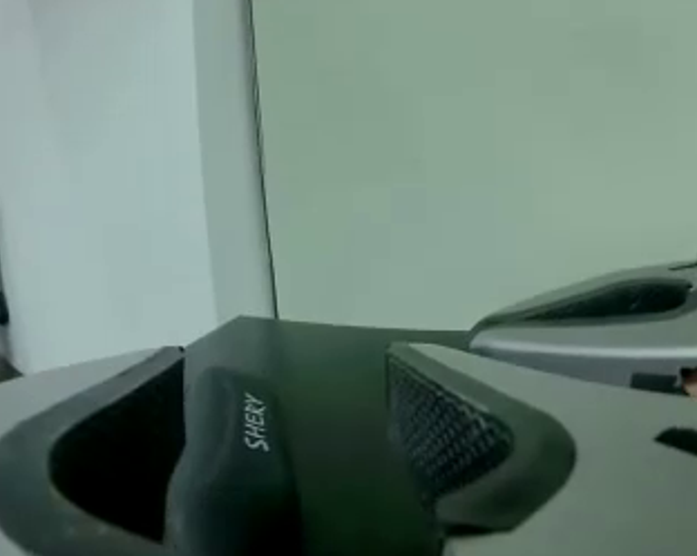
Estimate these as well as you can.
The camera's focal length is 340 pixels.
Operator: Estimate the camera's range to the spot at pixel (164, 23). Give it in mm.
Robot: 562 millimeters.
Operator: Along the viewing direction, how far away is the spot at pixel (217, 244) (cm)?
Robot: 70.5 centimeters.
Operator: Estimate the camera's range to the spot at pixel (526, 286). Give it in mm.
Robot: 737 millimeters.
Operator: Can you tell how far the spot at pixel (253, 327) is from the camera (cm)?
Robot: 48.9 centimeters.
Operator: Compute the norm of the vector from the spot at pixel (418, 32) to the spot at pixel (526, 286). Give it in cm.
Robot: 61.4 centimeters.
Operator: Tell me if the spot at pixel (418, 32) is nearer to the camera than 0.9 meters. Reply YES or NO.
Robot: YES.
